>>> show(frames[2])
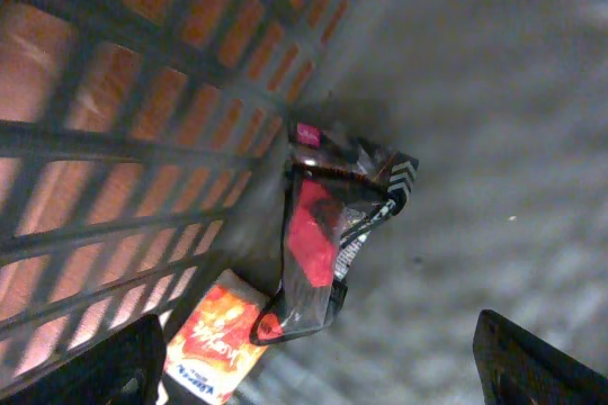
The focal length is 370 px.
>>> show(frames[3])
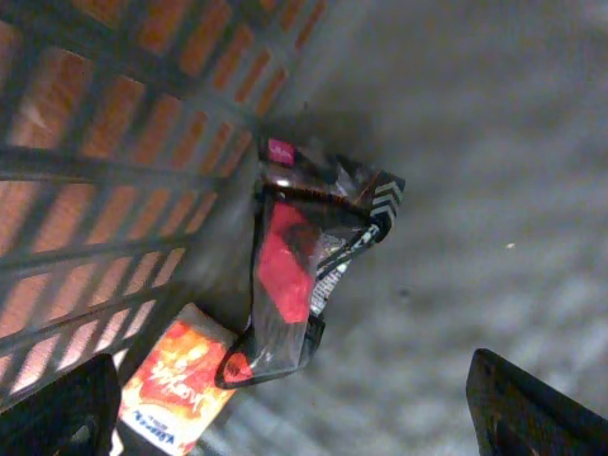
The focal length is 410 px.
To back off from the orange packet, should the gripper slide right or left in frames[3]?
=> right
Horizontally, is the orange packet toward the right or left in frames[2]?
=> left
